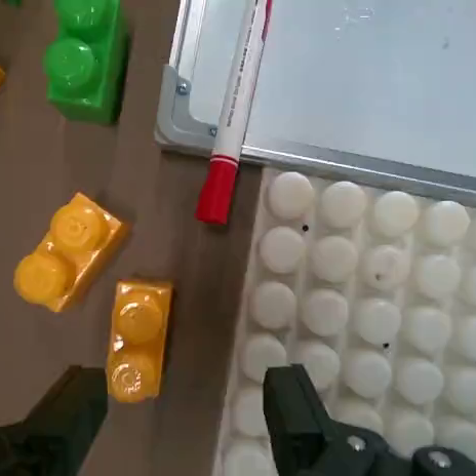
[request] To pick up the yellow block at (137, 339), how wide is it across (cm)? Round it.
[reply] I'd put it at 3 cm.
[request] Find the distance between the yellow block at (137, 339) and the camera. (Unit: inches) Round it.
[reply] The depth is 8 in.
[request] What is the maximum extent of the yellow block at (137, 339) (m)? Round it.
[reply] It's 0.06 m long.
